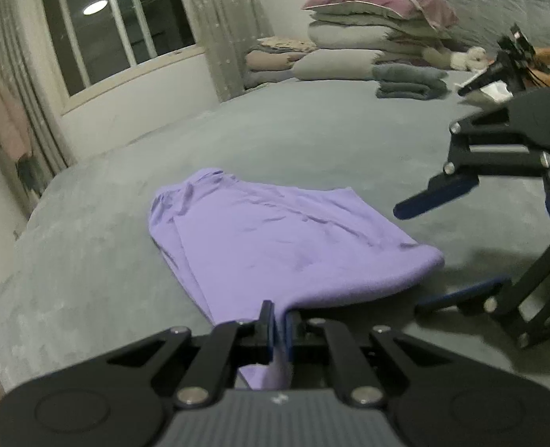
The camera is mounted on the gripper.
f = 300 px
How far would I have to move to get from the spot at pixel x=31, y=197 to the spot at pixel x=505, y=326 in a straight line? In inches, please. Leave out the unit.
105.0
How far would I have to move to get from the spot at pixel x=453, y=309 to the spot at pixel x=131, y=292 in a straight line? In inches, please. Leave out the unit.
10.9
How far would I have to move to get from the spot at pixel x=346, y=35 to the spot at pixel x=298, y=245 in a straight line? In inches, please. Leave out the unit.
52.8
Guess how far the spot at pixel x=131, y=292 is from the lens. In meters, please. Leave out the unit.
0.260
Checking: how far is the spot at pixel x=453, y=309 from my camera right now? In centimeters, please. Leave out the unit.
15.7
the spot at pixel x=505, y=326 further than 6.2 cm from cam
yes
